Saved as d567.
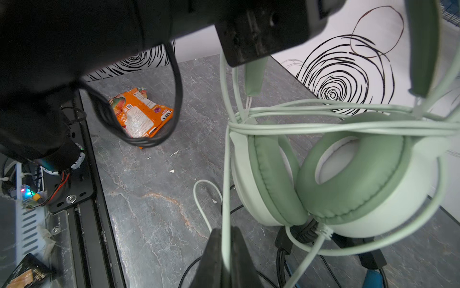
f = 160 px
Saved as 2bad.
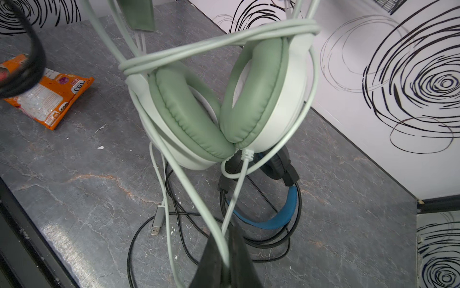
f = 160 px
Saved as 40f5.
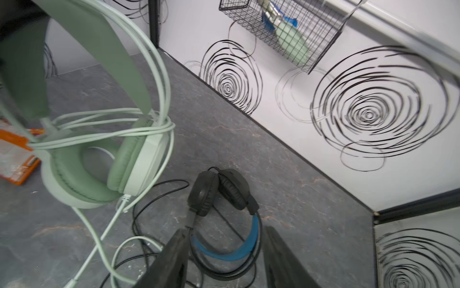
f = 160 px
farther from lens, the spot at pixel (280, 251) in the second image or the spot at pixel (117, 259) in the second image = the spot at pixel (280, 251) in the second image
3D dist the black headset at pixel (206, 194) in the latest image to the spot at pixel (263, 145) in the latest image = 34.6 cm
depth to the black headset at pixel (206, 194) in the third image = 34.8 cm
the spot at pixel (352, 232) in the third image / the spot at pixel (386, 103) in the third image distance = 38.5 cm
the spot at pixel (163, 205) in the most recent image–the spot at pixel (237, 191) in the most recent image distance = 18.7 cm
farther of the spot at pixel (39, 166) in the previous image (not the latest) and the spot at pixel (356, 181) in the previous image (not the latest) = the spot at pixel (356, 181) in the previous image (not the latest)
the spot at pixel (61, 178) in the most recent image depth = 18.1 cm
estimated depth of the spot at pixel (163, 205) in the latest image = 39.9 cm
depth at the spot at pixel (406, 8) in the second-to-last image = 37.3 cm
